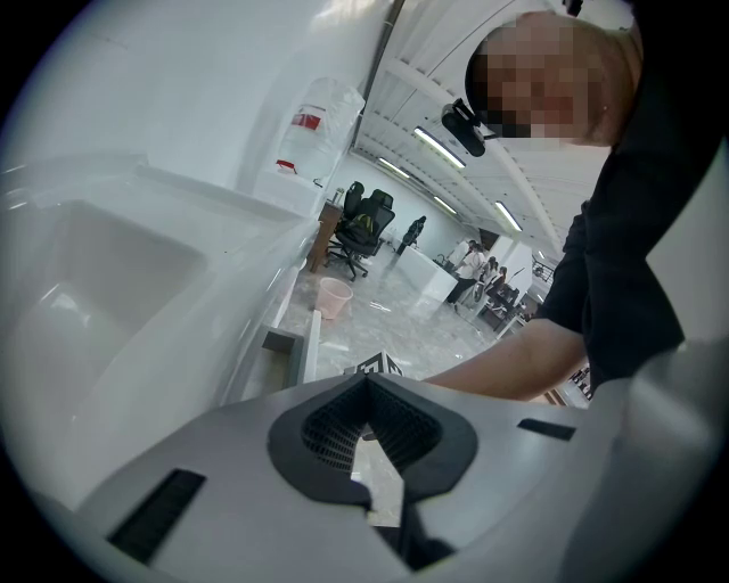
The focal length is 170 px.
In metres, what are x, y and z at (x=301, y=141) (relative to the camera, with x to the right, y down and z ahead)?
(-0.260, -0.621, 0.550)

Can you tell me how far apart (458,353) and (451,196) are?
5.518m

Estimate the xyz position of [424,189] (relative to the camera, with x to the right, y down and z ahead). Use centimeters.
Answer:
(202.0, -349.8, 517.0)

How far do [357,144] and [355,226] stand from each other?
15.628 feet

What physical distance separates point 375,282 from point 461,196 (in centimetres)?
488.9

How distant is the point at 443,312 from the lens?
3.127 meters

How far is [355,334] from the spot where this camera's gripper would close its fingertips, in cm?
132.8

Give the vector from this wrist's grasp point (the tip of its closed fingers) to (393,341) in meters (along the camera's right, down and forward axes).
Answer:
(0.269, 0.414, 1.496)

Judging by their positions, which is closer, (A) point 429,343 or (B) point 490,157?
(A) point 429,343

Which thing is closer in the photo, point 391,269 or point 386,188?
point 391,269

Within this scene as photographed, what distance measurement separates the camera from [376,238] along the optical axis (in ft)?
7.828

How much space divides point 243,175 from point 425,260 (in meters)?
3.492

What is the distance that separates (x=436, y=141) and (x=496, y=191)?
2.123 meters

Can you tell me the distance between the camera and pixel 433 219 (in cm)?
539.9

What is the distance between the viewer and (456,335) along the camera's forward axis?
253.3cm

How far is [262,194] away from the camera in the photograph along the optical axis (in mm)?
608

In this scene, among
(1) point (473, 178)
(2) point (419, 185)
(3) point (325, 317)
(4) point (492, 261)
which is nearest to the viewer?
(3) point (325, 317)

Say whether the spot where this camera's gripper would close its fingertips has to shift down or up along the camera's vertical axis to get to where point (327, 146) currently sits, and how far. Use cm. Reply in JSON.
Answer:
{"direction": "up", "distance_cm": 68.5}

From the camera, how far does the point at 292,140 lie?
54.6 cm

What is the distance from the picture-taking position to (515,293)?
438.1cm

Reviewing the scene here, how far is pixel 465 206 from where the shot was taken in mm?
5311

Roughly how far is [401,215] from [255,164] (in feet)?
17.557

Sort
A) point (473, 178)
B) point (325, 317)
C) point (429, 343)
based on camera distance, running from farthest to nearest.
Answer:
point (473, 178), point (429, 343), point (325, 317)

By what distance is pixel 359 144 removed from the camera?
182.42 inches

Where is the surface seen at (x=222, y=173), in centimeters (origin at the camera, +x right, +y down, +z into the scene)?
(-59.9, -50.3, 51.6)

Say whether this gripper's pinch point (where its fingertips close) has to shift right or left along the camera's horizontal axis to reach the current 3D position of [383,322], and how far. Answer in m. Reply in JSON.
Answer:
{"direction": "right", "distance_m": 0.187}

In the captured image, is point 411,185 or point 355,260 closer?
point 355,260
